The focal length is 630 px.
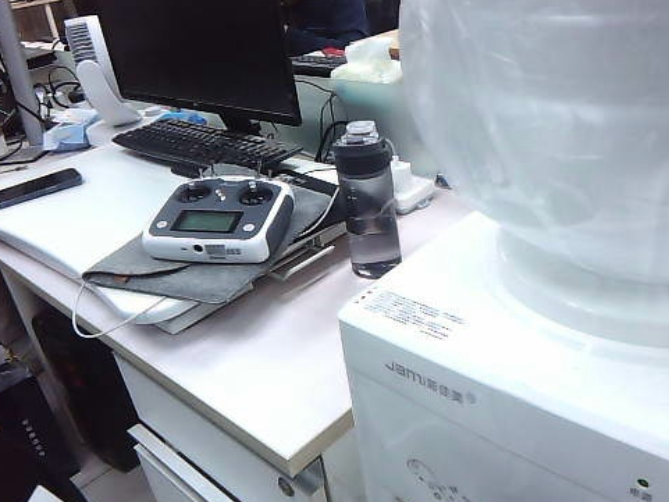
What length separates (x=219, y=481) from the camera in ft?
2.65

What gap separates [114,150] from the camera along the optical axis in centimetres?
137.1

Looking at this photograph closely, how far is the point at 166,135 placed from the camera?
4.250 feet

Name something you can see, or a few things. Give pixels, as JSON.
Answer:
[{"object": "water dispenser", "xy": [580, 455]}]

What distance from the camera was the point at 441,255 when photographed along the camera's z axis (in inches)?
18.05

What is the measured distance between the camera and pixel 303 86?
1265 millimetres

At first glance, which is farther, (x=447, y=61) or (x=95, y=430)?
(x=95, y=430)

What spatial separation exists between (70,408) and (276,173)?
940 millimetres

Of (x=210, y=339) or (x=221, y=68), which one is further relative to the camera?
(x=221, y=68)

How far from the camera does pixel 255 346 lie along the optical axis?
754mm

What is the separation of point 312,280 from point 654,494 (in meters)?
0.62

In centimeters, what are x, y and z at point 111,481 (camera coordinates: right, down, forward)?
(-54.5, 56.7, 157.1)

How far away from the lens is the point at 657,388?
1.009ft

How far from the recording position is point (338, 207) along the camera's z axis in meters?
0.91

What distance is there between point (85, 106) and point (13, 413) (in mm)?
865

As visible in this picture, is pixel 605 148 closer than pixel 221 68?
Yes

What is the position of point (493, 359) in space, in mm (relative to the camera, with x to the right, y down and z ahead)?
(88, 61, 347)

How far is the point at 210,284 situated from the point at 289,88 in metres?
0.39
